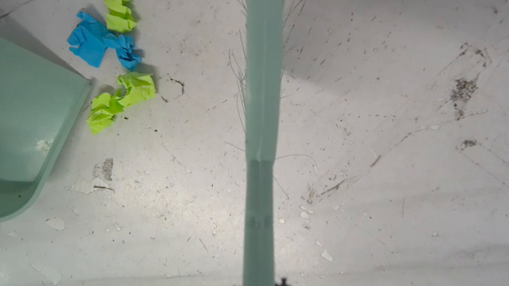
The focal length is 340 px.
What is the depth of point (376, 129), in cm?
24.7
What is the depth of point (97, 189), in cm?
28.4
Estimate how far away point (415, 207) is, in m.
0.251
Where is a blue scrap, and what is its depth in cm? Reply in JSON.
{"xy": [93, 39], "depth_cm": 25.7}
